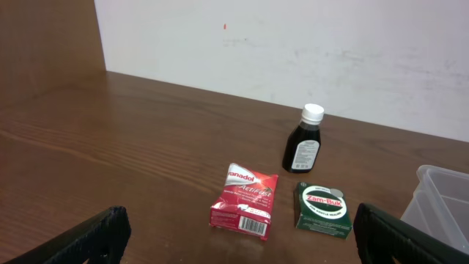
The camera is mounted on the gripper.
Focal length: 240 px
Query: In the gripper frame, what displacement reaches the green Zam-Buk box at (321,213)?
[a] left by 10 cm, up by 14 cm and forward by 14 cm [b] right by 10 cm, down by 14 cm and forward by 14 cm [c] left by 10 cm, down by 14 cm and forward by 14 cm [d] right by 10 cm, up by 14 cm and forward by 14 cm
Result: [b]
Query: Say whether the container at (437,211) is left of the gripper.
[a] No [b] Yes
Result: [a]
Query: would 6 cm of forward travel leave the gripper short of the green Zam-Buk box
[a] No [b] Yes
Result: [b]
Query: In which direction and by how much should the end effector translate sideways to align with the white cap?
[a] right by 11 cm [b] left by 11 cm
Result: [a]
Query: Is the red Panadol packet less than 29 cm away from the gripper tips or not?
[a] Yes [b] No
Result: [a]
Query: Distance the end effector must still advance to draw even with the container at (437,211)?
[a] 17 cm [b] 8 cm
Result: [b]
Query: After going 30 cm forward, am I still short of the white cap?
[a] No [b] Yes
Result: [a]
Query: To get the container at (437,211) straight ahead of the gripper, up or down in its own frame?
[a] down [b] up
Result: [a]
